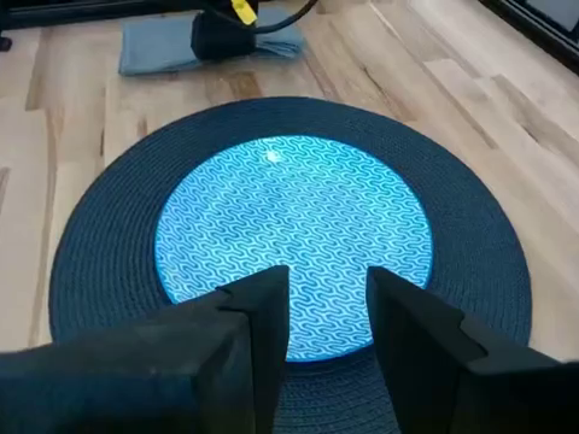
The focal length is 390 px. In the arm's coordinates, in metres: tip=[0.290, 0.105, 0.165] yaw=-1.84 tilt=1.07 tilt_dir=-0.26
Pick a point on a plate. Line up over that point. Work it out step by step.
Plate: at (291, 229)
Spot straight below the gripper: (315, 429)
Offset right in the image ≈ -0.015 m
Offset up in the image ≈ 0.142 m
Image right, in the arm's axes = (cos(yaw), sin(yaw)) = (cos(-1.84), sin(-1.84)) = (-0.266, -0.964)
Image up, in the arm's axes = (-sin(yaw), cos(yaw)) = (0.964, -0.266)
Move = offset right * image right + offset up * image up = -0.015 * (-0.266, -0.964) + 0.142 * (0.964, -0.266) = (0.141, -0.023) m
Goal = tip + move = (0.290, 0.105) + (0.141, -0.023) = (0.431, 0.082) m
Distance to move = sqrt(0.141^2 + (-0.023)^2) = 0.143 m
Lined up before moving (within 0.02 m)? 0.143 >= 0.02, so no
